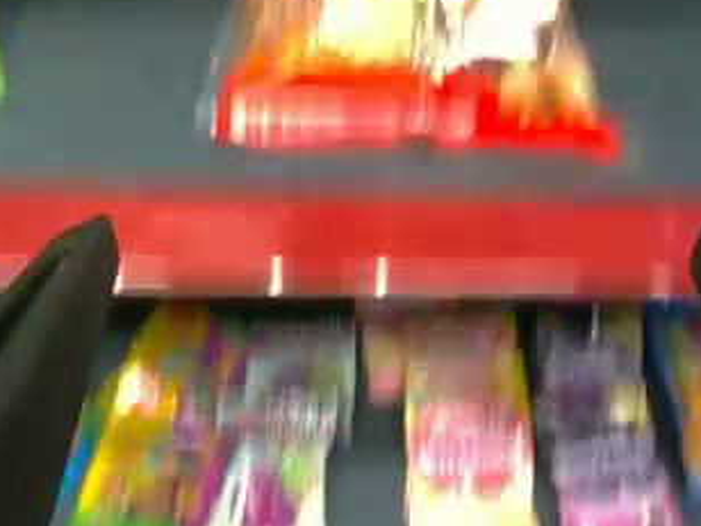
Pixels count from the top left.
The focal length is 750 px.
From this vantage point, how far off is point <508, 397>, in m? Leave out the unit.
0.684
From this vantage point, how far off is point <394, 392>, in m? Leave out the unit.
0.702
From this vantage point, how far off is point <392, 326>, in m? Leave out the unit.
0.762
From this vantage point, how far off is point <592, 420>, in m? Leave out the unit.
0.700
